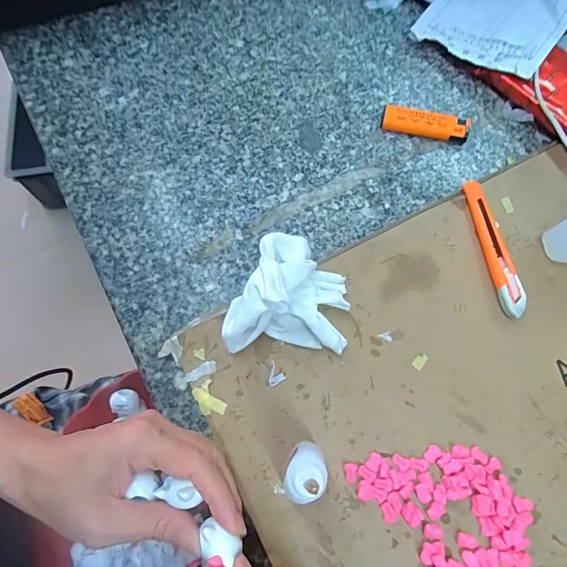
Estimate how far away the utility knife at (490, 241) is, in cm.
32.3
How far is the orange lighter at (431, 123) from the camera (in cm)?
37.6
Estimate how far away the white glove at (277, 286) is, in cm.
29.0
